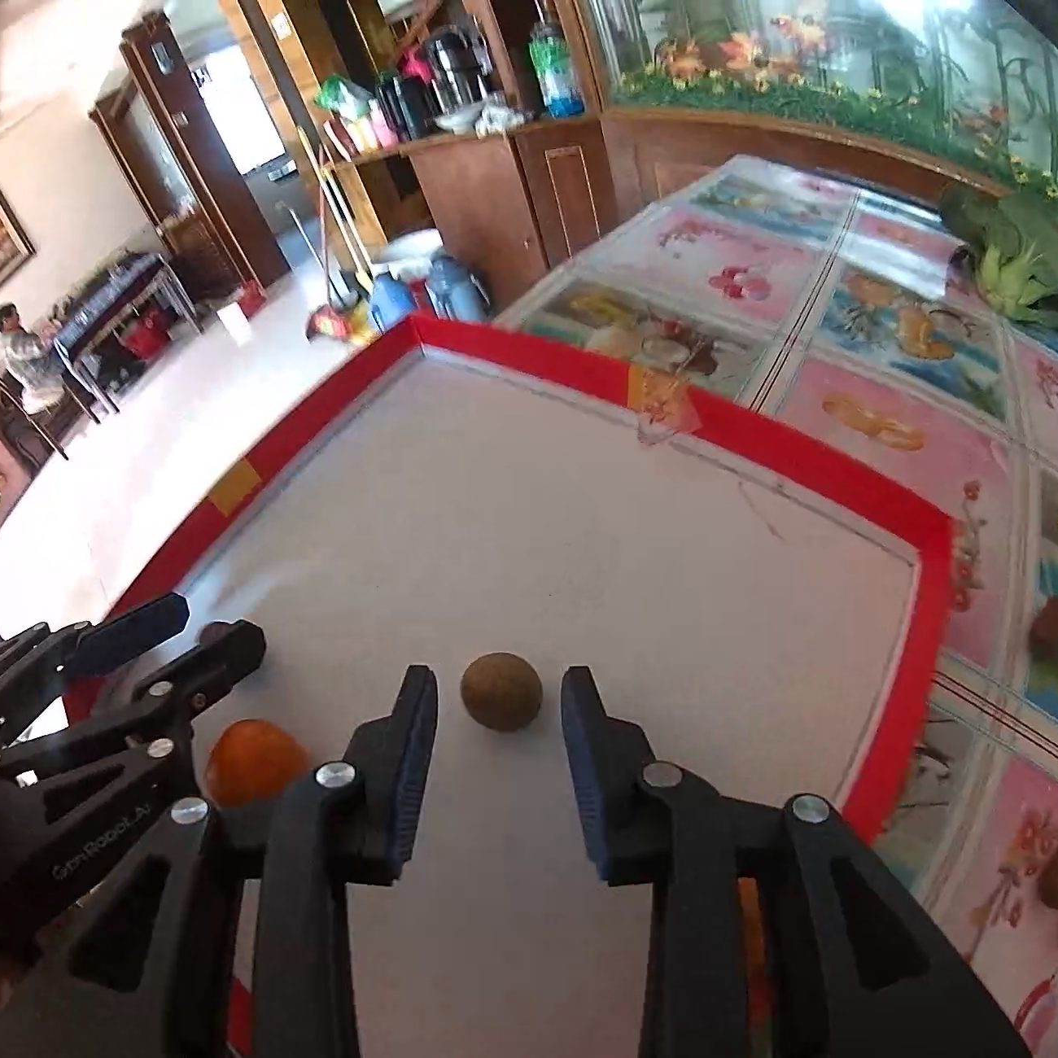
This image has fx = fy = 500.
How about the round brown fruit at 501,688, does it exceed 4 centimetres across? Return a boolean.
false
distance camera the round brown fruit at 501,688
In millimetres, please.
127 millimetres
